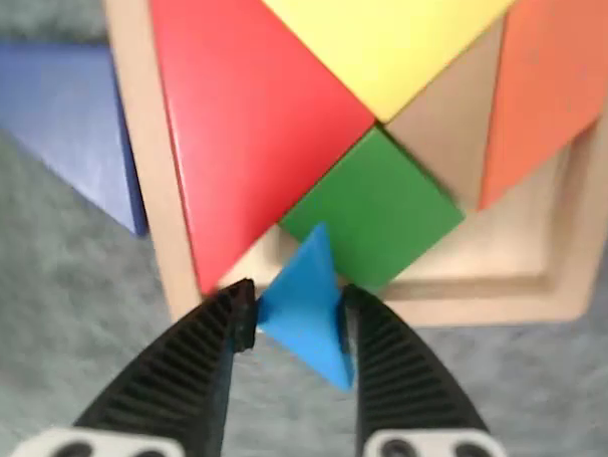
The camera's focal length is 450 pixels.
range to the square wooden tray located at column 479, row 307 - 146 mm
depth reading for pixel column 187, row 46 - 107 mm
sensor-to-small light-blue triangle located at column 309, row 316 distance - 123 mm
